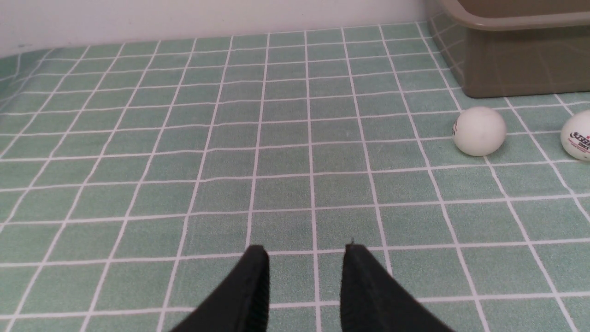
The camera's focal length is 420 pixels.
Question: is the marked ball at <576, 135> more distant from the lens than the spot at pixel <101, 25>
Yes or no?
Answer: No.

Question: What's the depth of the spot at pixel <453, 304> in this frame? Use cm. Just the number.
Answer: 25.5

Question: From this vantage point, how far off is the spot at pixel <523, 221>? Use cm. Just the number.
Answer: 29.8

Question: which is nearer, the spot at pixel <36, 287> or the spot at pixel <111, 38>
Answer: spot at pixel <36, 287>

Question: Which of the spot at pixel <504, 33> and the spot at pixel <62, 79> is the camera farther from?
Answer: spot at pixel <62, 79>

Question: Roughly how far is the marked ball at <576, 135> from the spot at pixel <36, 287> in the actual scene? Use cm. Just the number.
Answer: 40.7

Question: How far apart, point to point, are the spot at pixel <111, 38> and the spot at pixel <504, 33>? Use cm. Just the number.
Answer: 47.4

